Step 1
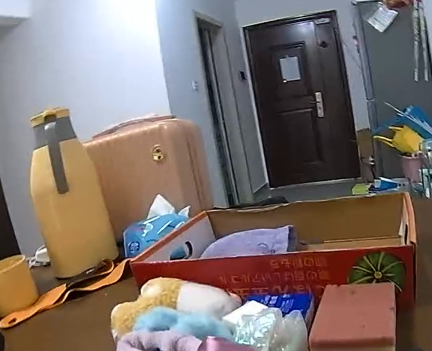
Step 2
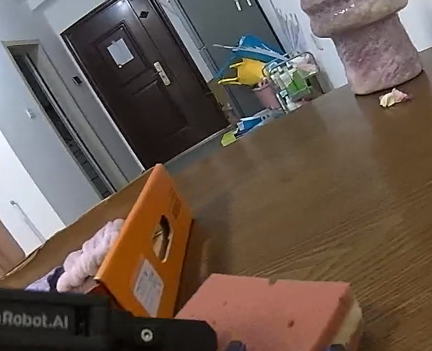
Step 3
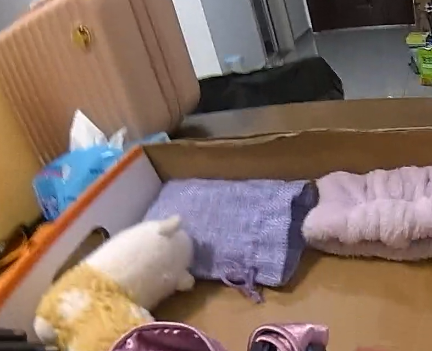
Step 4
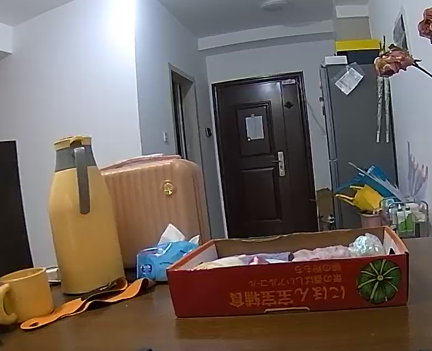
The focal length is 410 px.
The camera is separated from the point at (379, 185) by 9 feet.
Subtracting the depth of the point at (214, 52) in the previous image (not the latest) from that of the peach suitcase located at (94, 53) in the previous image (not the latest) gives -8 feet.
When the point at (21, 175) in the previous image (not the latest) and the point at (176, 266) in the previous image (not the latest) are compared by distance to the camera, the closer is the point at (176, 266) in the previous image (not the latest).
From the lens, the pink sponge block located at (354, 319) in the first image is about 1 foot away.
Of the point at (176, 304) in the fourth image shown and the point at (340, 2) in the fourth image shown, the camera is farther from the point at (340, 2) in the fourth image shown.
